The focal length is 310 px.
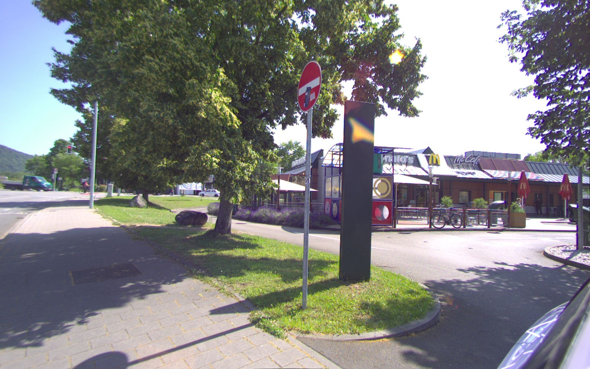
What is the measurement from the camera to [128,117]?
4975 mm

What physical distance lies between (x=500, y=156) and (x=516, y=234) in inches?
898

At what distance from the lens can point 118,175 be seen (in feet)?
87.1

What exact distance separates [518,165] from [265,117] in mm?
30748

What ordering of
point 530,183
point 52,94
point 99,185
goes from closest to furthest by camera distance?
point 52,94 → point 530,183 → point 99,185

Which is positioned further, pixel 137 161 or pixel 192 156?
pixel 137 161

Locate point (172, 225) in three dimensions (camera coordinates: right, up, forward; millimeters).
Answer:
(-4161, -1516, 10735)

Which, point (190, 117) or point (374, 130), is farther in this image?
point (374, 130)

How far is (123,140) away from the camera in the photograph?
15.0ft

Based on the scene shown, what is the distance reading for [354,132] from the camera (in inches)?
191

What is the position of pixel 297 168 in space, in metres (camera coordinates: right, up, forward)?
(0.66, 1.18, 30.41)

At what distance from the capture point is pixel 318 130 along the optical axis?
908 centimetres

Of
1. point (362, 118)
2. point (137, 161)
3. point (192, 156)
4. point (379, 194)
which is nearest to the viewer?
point (192, 156)

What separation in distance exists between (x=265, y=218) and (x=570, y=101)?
13.3 m

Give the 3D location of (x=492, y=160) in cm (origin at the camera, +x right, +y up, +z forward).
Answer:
(1908, 187, 2890)

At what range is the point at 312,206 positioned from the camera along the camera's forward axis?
3.67 m

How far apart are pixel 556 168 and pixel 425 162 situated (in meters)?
15.0

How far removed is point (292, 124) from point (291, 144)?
36.0m

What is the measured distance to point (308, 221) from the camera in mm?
15161

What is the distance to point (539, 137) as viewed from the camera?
880 centimetres

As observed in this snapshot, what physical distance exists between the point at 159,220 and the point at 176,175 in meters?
8.38

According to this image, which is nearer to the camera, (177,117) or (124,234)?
(177,117)

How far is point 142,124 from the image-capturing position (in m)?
4.88
